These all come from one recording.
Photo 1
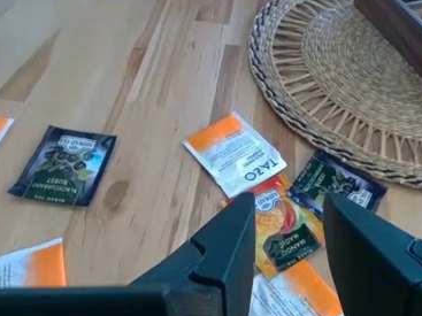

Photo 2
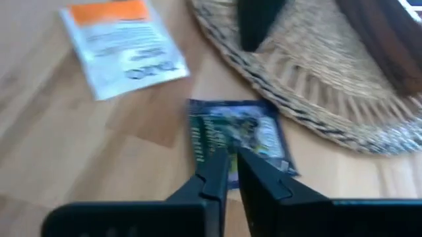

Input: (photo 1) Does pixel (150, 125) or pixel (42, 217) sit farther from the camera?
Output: pixel (150, 125)
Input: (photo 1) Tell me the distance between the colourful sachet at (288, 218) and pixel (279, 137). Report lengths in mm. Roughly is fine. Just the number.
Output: 90
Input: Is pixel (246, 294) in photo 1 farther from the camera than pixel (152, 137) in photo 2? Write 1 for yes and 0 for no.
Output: 0
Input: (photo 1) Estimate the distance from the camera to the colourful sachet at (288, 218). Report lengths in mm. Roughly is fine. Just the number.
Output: 312
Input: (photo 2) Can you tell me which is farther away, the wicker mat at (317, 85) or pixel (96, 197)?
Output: wicker mat at (317, 85)
